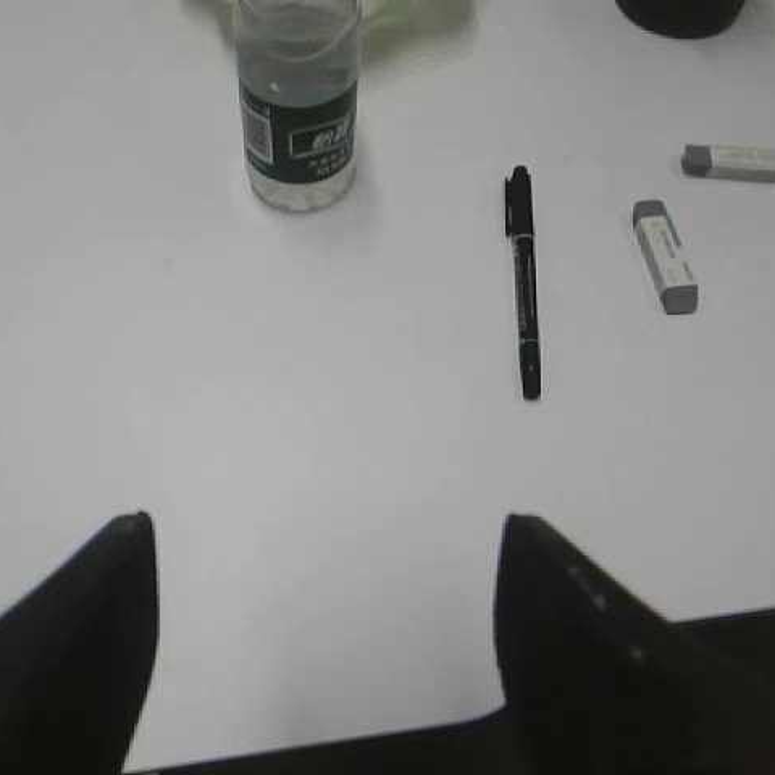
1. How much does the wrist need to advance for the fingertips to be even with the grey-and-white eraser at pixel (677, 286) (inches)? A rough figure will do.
Around 11 inches
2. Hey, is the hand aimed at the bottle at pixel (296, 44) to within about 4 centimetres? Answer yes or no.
No
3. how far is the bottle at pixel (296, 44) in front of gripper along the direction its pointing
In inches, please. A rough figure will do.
Around 11 inches
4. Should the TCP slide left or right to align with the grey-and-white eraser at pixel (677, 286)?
Right
